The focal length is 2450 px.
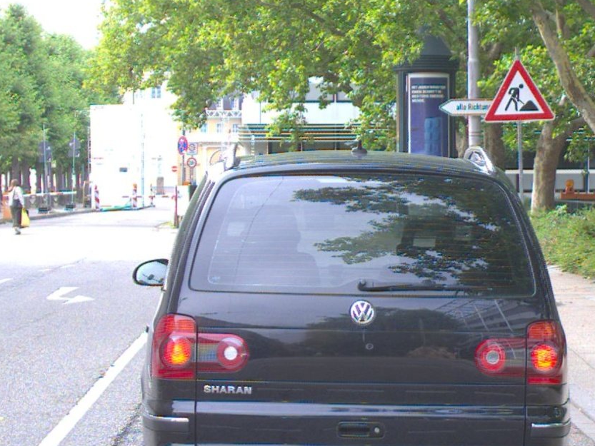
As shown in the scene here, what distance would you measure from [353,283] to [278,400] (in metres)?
0.52

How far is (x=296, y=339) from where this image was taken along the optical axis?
908 cm

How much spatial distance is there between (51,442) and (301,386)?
597cm

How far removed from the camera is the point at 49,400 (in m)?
17.5

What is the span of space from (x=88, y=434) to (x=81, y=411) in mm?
1515

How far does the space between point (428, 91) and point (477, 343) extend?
51.4 meters

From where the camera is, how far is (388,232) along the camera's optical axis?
9130 millimetres

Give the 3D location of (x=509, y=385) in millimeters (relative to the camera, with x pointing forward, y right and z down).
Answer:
(9136, 793, 605)

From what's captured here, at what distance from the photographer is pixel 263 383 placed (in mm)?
9115

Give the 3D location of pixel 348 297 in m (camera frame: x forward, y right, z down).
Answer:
(9.11, 0.19, 0.28)

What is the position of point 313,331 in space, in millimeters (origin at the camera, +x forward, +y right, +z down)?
(9087, 58, 402)

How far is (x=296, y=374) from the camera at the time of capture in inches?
358

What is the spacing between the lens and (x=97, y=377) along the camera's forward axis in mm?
19503

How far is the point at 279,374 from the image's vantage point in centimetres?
911

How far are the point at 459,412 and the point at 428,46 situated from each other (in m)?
44.6

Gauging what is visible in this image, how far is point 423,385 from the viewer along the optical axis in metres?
9.09

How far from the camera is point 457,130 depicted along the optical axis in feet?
197
